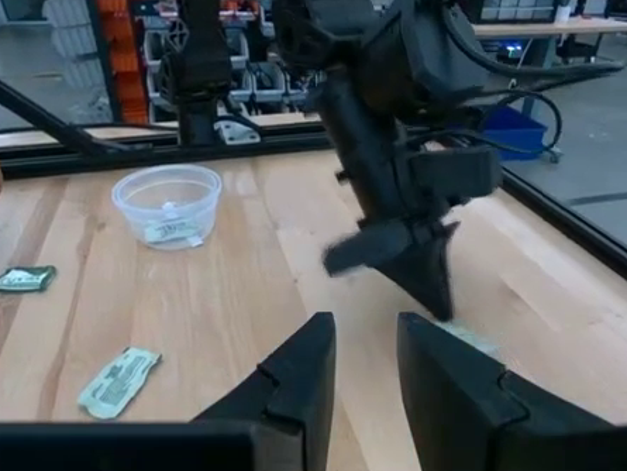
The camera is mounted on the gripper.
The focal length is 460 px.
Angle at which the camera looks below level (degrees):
33 deg
